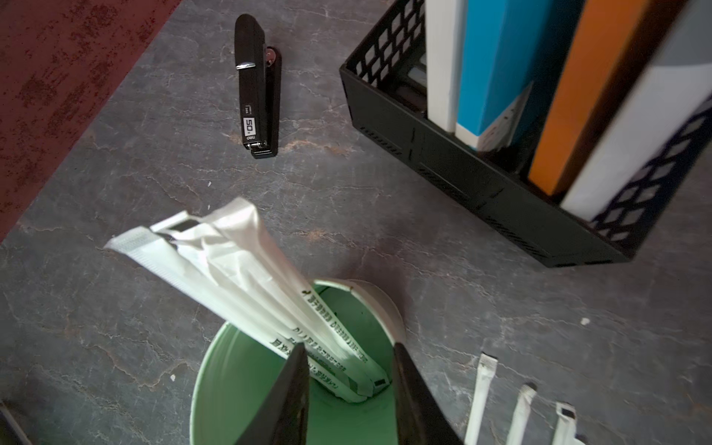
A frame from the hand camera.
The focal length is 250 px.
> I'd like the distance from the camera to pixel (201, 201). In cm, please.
31.7 centimeters or so.
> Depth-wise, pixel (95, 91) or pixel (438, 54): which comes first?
Pixel (438, 54), I think.
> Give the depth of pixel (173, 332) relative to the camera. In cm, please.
28.6 centimeters or so.
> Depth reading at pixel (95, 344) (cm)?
Its depth is about 29.8 centimeters.
